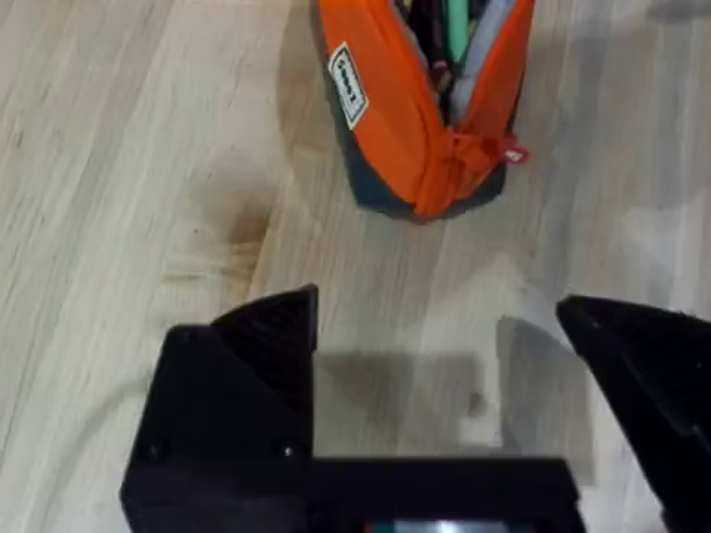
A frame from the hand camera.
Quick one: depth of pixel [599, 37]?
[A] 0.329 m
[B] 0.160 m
A
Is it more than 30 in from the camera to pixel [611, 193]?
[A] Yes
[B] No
B
